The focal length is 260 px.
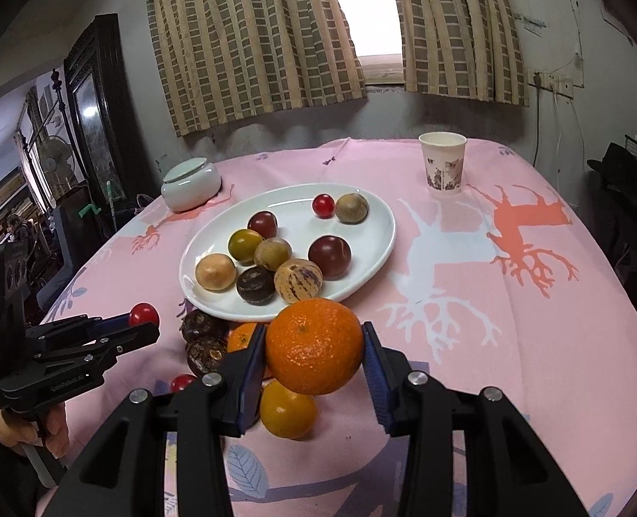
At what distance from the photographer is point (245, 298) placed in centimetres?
24.0

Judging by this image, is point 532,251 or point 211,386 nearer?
point 211,386

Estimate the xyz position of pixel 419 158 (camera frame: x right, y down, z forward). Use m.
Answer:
(0.196, -0.195, 0.452)

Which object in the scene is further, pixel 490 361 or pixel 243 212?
pixel 243 212

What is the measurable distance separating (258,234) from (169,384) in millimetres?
189

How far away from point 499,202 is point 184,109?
4.308 ft

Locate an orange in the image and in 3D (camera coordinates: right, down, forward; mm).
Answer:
(314, 346), at (-2, 34, 98)

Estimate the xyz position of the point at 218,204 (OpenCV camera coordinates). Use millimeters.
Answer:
(-195, -107, 478)

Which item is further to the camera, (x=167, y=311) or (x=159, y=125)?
(x=159, y=125)

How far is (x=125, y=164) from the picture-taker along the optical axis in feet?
3.601

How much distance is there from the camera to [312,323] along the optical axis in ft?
0.349

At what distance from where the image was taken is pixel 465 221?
0.941 ft

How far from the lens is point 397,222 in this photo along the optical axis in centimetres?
31.6

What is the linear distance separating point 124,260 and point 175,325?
250 millimetres

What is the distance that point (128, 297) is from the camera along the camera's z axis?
1.000 feet

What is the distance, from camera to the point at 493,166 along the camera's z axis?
388 mm

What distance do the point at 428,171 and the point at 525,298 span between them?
233mm

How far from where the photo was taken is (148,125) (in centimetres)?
113.5
